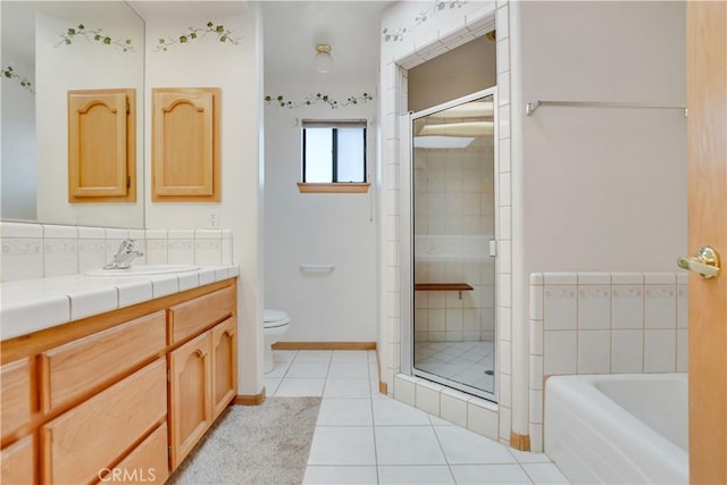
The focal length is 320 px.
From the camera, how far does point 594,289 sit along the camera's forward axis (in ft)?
4.86

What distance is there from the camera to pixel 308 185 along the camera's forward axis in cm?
283

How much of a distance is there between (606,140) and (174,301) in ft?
6.59

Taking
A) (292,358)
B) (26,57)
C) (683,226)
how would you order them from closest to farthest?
1. (26,57)
2. (683,226)
3. (292,358)

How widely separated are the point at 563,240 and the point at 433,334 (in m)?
1.16

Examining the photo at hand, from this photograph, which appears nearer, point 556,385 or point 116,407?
point 116,407

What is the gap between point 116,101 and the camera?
1.72 m

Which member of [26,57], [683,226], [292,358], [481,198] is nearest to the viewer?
[26,57]

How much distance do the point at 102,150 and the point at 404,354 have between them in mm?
2041

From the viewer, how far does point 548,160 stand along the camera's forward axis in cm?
147

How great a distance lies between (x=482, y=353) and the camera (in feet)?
6.52

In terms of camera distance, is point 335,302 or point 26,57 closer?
point 26,57

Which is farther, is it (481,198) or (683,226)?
(481,198)

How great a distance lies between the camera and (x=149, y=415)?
108 centimetres

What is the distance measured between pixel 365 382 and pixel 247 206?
143 cm

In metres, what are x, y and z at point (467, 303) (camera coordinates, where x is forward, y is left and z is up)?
(2.36, -0.77, -0.46)

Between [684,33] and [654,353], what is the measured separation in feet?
4.91

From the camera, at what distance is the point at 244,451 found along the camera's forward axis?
4.79 feet

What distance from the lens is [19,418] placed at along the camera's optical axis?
0.65m

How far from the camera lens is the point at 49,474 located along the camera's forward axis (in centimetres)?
71

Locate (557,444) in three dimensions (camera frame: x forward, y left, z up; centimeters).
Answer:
(138, -84, -88)

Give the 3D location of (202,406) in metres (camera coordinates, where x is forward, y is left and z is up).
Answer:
(1.46, 0.74, -0.75)

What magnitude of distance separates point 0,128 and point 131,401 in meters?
1.08
